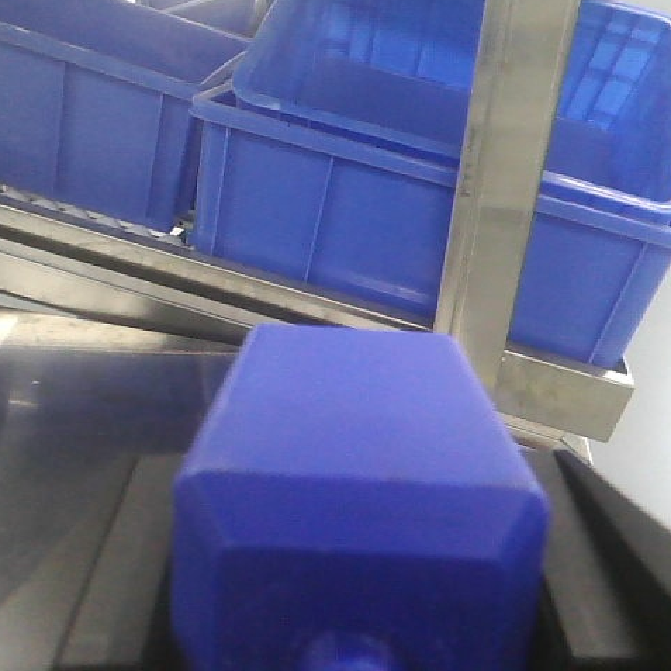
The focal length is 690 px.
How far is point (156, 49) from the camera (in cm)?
91.6
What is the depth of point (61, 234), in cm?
69.0
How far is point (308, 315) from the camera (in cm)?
68.0
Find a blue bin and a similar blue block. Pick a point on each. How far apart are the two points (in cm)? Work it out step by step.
Blue bin: pixel (56, 97), depth ≈ 70.4 cm
Similar blue block: pixel (360, 502), depth ≈ 7.3 cm
Gap in the image plane ≈ 37.2 cm
Depth gap = 70.4 - 7.3 = 63.1 cm
Total distance = √(gap in the image plane² + depth gap²) = √(37.2² + 63.1²) = 73.2 cm
